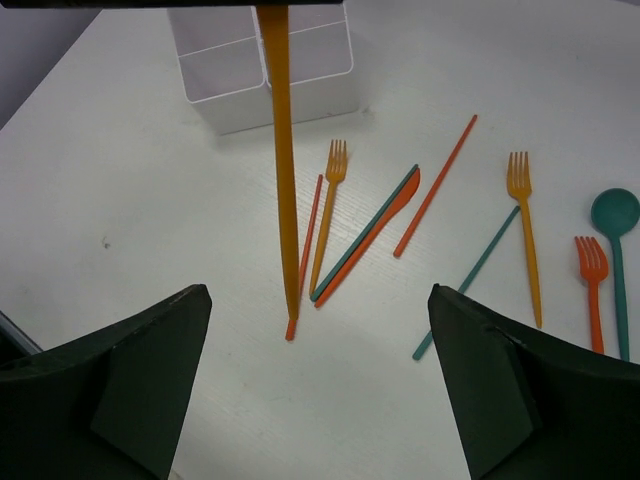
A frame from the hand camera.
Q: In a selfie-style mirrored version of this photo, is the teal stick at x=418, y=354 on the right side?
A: No
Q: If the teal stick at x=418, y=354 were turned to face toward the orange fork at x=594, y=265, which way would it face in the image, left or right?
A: Right
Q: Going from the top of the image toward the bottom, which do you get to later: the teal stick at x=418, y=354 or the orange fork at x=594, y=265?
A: The teal stick
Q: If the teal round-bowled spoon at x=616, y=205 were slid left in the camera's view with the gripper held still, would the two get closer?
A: Yes
